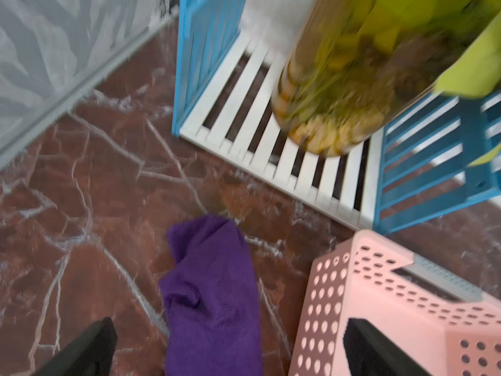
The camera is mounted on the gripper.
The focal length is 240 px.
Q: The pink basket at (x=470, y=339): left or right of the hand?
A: My answer: right.
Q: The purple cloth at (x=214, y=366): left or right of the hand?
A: My answer: left.
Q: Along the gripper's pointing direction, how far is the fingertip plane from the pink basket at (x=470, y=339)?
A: 10.9 cm ahead.
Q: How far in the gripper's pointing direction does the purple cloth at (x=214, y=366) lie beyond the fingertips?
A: Around 5.8 cm forward.
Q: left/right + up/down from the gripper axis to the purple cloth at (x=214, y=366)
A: Go 1.2 cm left and 12.3 cm down.
